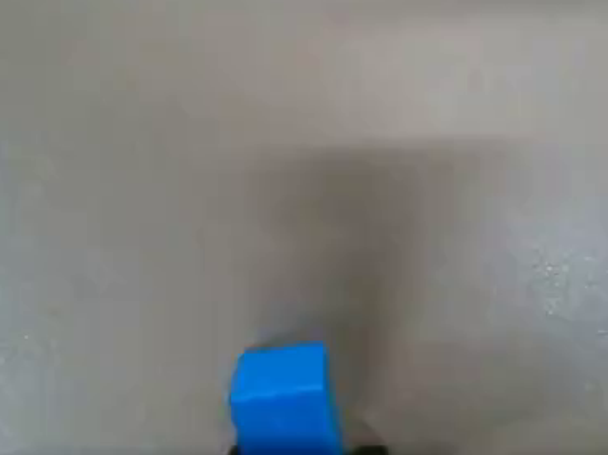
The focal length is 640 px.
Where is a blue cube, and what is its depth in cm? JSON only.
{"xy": [281, 403], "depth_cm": 12.1}
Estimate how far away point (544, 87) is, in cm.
12.7
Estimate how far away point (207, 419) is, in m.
0.147
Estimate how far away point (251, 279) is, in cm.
13.7
